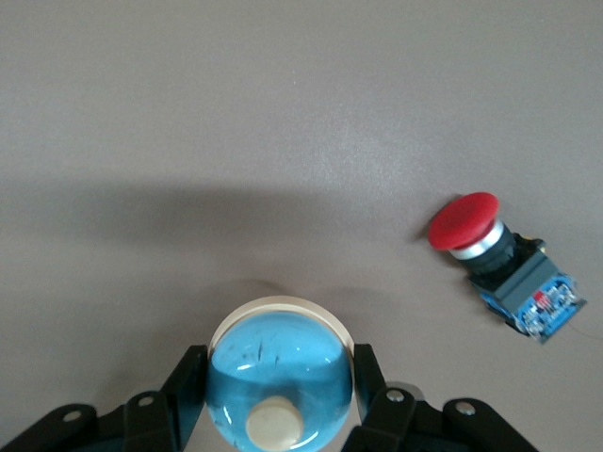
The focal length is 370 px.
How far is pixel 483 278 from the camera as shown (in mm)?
183

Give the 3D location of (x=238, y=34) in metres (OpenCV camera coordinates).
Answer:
(-0.033, -0.098, 0.183)

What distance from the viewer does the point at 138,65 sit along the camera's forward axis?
0.600 feet

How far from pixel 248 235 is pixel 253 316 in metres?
0.061

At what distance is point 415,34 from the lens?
0.186 metres

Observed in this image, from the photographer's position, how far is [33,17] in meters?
0.179

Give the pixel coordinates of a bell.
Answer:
(280, 381)

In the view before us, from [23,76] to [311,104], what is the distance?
14.6 centimetres

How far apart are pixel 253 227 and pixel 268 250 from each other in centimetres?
1.5

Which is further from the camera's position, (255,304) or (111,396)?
(111,396)

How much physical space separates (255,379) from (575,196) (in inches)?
7.62

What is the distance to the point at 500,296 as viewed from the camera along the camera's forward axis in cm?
17.4

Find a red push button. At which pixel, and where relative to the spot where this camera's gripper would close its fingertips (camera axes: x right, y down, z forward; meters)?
(499, 264), offset (0.104, -0.042, 0.008)

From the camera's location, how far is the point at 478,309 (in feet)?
0.668

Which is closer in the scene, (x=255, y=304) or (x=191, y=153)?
(x=255, y=304)

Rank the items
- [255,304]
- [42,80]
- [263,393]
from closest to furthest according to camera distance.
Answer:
1. [263,393]
2. [255,304]
3. [42,80]

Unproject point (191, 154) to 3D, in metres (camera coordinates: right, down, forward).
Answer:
(-0.058, -0.038, 0.189)

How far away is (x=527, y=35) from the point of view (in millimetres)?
188

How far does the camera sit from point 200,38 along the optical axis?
0.599 ft
